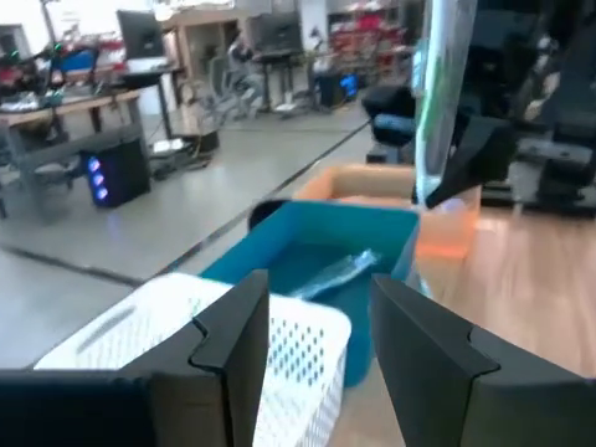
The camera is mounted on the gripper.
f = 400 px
For the log: distance between pixel (560, 164) and pixel (496, 313) (centimetres)? Reply in plain English.
The actual distance between pixel (560, 164) and pixel (496, 313) is close to 18.7cm.

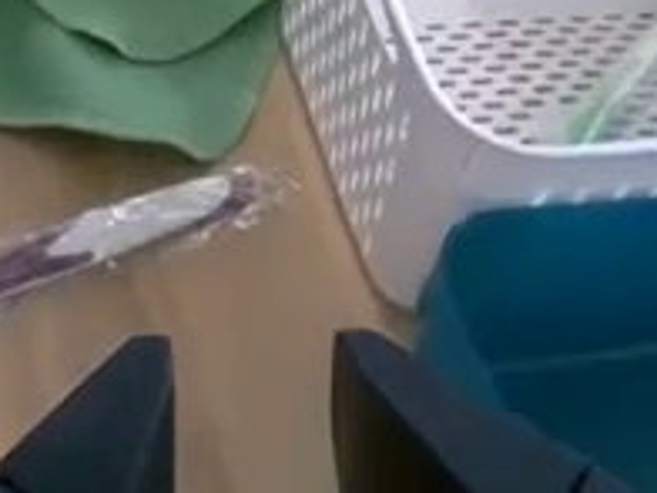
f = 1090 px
For the log: distance between pixel (608, 55) and pixel (494, 166) (centimetres)? Reply in plain English.
The actual distance between pixel (608, 55) and pixel (494, 166) is close to 17.1cm.

